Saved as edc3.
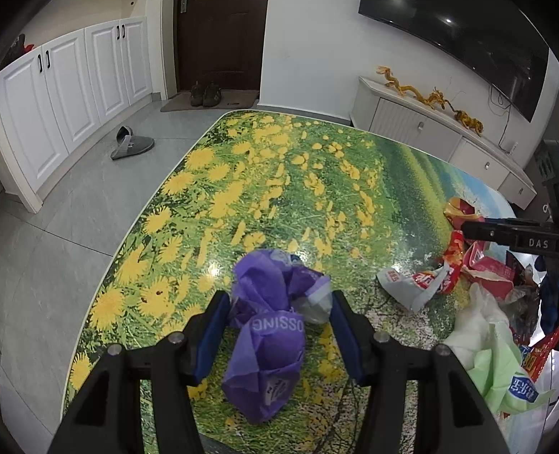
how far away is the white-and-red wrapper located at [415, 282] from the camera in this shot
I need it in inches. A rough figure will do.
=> 5
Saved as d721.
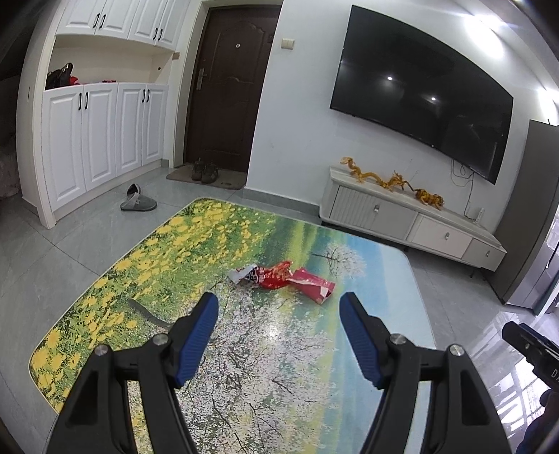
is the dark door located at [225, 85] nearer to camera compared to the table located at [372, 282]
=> No.
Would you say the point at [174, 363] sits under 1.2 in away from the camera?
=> No.
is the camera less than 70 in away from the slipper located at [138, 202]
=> Yes.
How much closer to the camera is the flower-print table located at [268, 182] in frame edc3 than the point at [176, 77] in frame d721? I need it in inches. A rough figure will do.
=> 59
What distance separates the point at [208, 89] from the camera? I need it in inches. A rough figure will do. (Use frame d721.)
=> 77
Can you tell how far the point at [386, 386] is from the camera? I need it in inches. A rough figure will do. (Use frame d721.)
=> 2
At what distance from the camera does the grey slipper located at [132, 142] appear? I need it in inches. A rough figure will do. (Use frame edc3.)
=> 38
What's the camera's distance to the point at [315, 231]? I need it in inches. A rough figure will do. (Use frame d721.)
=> 21
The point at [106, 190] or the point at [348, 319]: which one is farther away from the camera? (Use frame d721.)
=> point at [106, 190]
